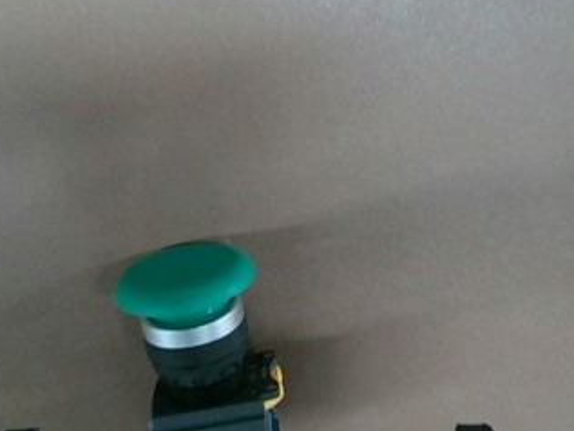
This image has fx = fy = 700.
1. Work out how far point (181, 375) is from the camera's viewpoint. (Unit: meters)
0.195
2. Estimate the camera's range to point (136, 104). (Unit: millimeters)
199
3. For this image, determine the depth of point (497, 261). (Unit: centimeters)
21.4
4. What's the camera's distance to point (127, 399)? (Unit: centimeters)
22.5
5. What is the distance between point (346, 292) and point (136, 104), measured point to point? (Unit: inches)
3.3
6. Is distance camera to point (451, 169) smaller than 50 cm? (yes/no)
Yes
